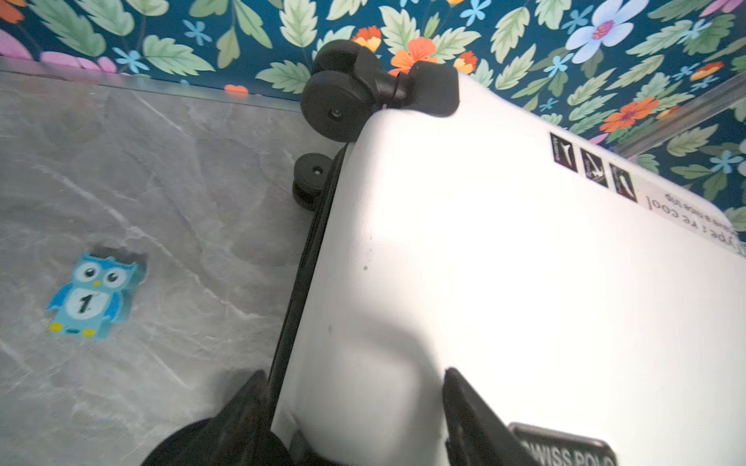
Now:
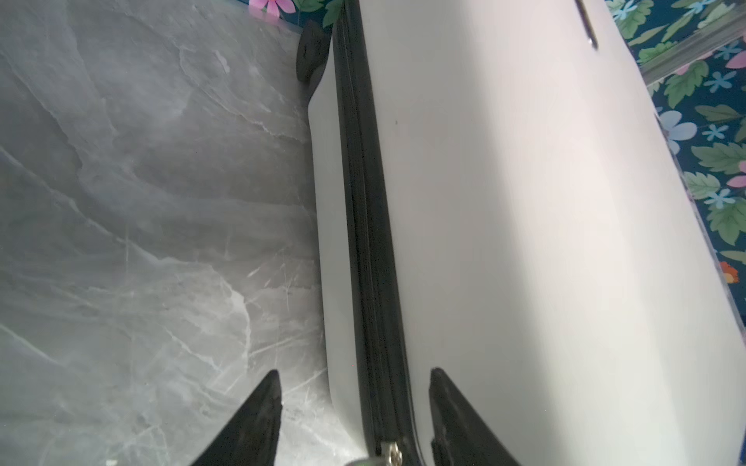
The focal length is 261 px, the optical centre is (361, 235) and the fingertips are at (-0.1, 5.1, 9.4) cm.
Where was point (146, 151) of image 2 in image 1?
[239, 235]
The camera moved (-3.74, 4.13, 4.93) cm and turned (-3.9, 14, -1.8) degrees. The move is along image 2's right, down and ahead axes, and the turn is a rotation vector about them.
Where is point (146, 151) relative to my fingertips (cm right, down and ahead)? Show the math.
Match in image 1: (239, 235)
Lens distortion: small, but non-square pixels can throw off triangulation
Depth by eye ≈ 22.1 cm
Right of the camera ≈ -18.2 cm
Down from the camera ≈ -6.7 cm
Offset = (right, down, depth) - fingertips = (-18.2, -6.7, 22.1) - (-0.1, 5.1, 9.4) = (-18.1, -11.8, 12.7) cm
Would closing now pinch that exact spot? no
